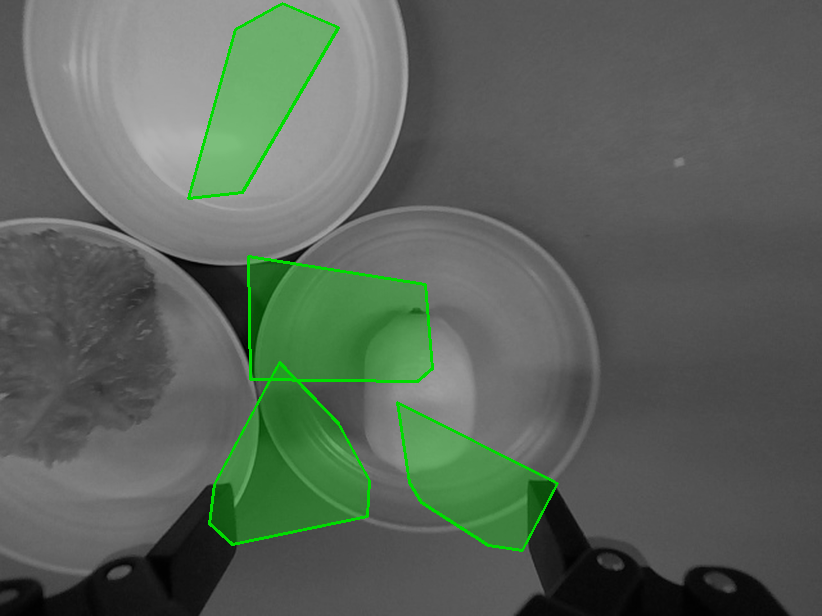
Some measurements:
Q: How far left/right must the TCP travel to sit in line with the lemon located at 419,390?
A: 1.4 centimeters to the right
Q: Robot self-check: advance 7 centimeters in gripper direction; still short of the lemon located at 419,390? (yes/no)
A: Yes
